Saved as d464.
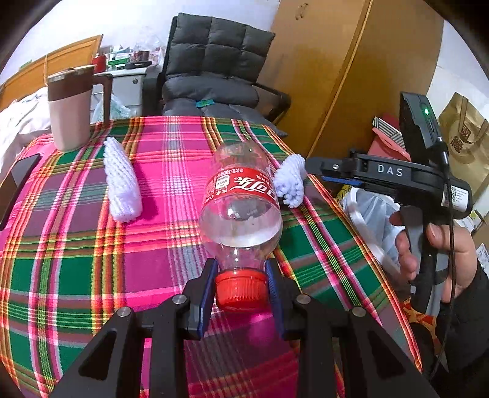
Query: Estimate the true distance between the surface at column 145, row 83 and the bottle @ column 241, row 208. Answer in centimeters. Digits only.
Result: 55.4
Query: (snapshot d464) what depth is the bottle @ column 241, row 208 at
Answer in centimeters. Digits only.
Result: 11.3
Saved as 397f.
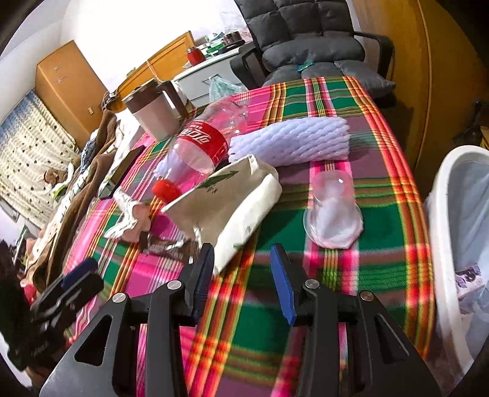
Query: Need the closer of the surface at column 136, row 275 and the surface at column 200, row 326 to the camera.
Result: surface at column 200, row 326
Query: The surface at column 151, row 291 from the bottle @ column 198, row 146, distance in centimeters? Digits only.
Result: 15.3
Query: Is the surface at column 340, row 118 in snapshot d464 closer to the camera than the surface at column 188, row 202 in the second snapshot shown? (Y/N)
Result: N
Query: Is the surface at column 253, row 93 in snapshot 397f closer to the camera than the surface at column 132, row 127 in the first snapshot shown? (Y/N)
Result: N
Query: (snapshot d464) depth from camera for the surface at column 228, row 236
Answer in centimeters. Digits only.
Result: 10.9
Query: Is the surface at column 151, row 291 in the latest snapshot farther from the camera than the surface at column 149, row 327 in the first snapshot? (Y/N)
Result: Y
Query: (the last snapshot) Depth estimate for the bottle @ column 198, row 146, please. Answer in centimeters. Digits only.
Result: 18.5
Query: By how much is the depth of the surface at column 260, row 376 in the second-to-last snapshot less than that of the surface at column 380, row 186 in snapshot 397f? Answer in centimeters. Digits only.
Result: 2.9
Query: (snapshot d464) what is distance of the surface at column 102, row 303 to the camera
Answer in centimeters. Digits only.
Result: 9.8
